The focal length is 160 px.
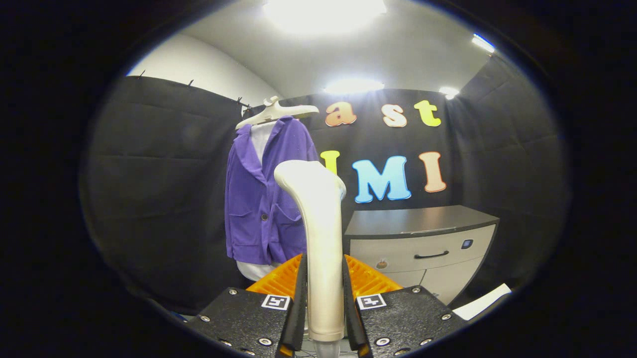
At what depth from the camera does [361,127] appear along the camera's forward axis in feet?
3.392

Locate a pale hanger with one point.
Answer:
(276, 112)

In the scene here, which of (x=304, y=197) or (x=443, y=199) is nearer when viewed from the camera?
(x=304, y=197)

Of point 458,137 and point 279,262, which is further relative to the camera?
point 458,137

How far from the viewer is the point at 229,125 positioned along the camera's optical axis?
114.5cm

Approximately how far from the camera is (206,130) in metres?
0.915

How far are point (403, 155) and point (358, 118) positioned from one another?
1.416 ft

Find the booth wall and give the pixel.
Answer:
(159, 164)

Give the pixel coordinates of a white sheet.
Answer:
(482, 301)

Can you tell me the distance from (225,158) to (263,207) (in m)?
0.883

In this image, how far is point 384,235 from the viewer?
0.394 m

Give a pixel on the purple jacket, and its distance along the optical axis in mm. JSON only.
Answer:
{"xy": [259, 199], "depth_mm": 516}

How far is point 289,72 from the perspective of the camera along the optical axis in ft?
6.777

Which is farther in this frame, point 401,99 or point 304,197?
point 401,99

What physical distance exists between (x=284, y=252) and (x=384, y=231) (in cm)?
31.7

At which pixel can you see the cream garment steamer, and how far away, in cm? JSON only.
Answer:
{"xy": [318, 233], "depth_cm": 13.0}

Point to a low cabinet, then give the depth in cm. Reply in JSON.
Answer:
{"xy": [423, 238], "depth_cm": 36.1}

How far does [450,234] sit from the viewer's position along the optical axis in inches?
13.07

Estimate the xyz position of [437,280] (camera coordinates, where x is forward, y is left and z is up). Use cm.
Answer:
(34.3, -37.5, -35.9)

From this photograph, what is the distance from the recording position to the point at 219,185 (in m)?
1.012

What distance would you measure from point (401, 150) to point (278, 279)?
1.067 metres

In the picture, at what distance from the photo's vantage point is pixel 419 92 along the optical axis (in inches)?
37.42

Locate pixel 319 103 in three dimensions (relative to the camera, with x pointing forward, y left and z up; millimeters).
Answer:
(1113, 34, 721)
